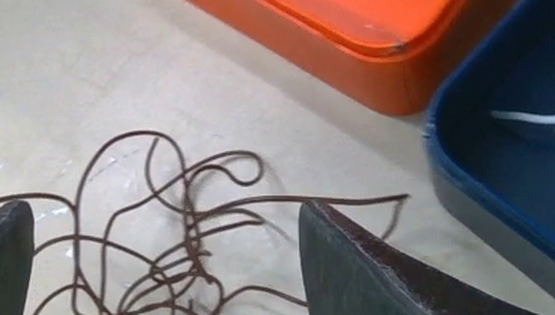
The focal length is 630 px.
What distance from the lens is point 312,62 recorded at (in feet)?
0.873

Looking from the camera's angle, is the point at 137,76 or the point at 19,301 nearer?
the point at 19,301

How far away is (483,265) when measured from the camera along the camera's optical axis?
243 mm

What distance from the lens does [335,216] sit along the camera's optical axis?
5.26 inches

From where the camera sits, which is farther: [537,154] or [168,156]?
[168,156]

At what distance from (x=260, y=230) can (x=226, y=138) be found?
46 mm

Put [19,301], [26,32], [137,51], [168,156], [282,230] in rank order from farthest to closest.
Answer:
[26,32] → [137,51] → [168,156] → [282,230] → [19,301]

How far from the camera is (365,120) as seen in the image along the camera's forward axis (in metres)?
0.272

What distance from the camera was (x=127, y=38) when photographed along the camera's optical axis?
0.318m

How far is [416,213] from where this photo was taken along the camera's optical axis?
0.255 m

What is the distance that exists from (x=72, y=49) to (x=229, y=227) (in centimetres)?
13.7

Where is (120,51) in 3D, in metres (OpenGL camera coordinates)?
(-0.082, 0.055, -0.317)

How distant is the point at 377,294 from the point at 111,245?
0.686ft

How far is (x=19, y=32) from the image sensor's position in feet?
1.115

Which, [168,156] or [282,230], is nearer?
[282,230]

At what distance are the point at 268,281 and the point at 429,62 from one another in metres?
0.106

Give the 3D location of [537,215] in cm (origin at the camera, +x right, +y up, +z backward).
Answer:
(9.1, -2.0, -24.1)

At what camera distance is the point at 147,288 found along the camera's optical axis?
0.273m

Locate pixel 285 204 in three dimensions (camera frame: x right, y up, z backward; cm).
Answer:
(0.2, -2.0, -26.9)

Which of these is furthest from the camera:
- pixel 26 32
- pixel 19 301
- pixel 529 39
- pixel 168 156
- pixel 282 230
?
pixel 26 32

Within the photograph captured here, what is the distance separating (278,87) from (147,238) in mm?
91

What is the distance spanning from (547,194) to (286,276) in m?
0.100

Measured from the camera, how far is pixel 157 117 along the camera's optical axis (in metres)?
0.299
